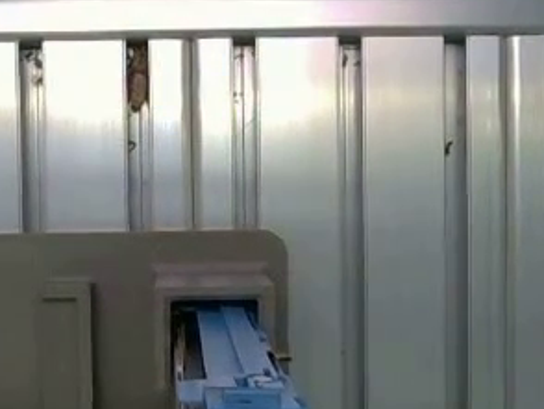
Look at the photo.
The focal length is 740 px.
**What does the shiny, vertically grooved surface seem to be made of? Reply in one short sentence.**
It seems to be made of metal.

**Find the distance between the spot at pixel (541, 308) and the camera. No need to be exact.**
29 cm.

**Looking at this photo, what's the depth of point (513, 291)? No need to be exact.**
29 cm.

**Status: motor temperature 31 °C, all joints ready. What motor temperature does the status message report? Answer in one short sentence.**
The motor temperature is 31 °C.

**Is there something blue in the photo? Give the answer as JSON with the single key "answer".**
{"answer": "yes"}

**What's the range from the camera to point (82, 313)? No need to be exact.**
25 cm.

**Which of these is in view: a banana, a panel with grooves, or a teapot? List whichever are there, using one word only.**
Panel

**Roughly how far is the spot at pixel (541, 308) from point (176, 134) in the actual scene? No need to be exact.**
16 cm.

